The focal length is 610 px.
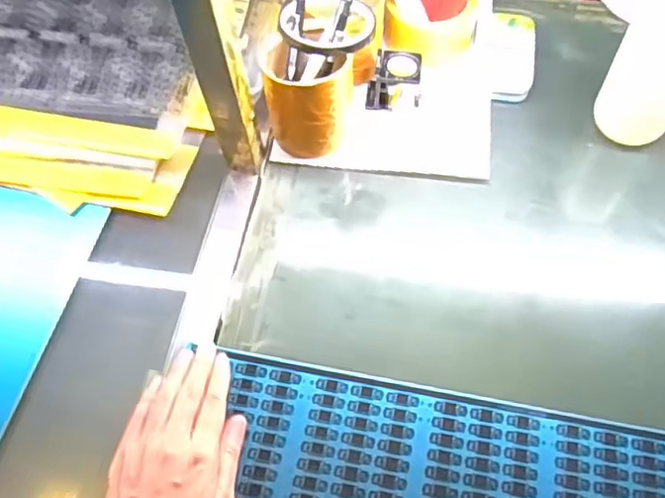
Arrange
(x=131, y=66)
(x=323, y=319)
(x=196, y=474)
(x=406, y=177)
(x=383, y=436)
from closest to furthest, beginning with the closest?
(x=196, y=474) < (x=383, y=436) < (x=323, y=319) < (x=406, y=177) < (x=131, y=66)

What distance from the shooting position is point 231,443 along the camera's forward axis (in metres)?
0.452

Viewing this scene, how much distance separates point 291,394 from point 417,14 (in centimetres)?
40.5

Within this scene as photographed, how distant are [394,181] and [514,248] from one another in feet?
0.423

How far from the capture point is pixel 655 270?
519mm

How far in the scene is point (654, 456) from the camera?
0.445 metres

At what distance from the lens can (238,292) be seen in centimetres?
53.3

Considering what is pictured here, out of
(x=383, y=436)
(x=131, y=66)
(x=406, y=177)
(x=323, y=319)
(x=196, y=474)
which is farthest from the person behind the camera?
(x=131, y=66)

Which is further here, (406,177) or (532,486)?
(406,177)

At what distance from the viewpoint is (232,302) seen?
52.8cm

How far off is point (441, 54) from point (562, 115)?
0.466ft

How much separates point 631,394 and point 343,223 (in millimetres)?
282

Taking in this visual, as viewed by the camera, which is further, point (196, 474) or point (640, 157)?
point (640, 157)

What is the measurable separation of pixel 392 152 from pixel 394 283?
0.461 ft

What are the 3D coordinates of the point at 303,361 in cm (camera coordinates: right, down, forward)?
(-2.3, 9.1, 50.0)

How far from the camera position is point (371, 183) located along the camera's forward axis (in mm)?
578

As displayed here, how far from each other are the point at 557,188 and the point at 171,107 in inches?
15.38

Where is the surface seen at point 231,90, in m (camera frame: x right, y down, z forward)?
(-0.080, -0.126, 0.485)

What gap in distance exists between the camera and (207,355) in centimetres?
49.5

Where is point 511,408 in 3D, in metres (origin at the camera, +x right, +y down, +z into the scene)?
(0.139, 0.124, 0.467)

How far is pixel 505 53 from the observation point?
638 mm

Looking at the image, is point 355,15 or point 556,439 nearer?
point 556,439

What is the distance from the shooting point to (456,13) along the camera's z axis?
61.7 cm
